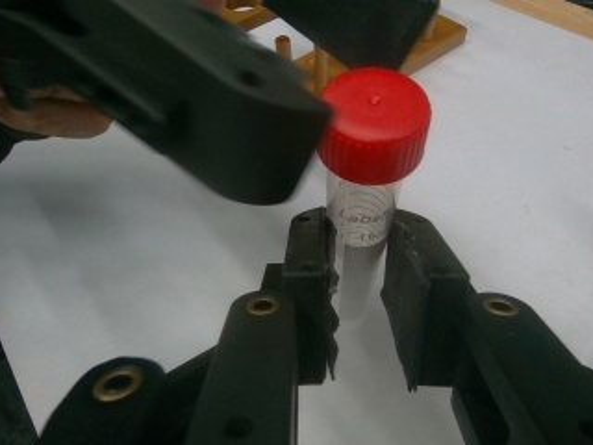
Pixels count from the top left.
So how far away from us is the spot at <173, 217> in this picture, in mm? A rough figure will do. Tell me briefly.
That's 267 mm.
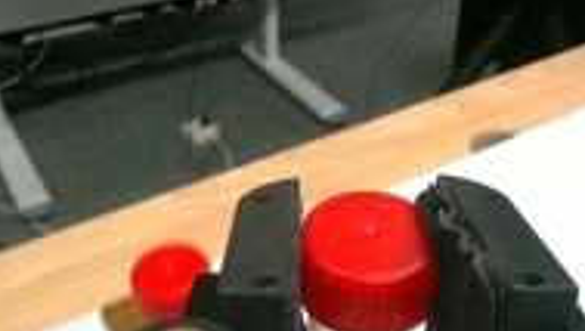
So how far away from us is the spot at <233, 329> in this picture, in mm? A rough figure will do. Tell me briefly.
That's 73 mm.
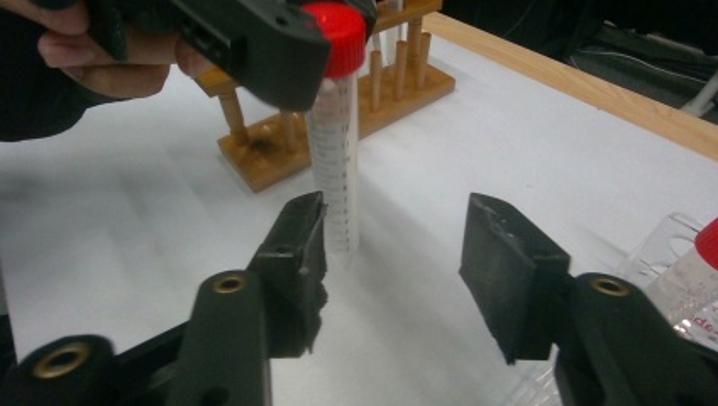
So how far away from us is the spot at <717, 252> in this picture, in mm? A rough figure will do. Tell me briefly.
That's 117 mm.
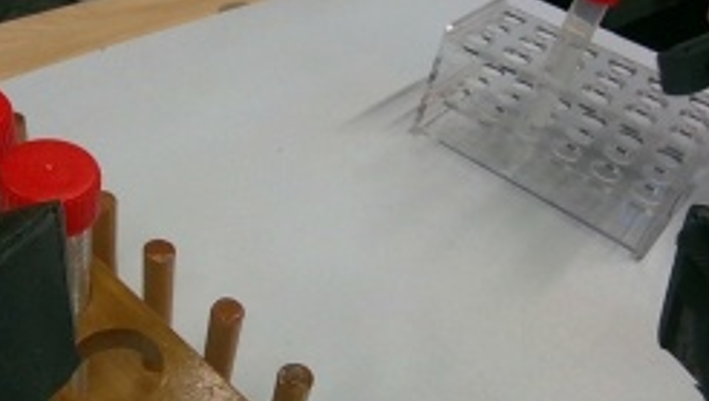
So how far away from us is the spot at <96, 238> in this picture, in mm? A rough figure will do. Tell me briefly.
That's 207 mm.
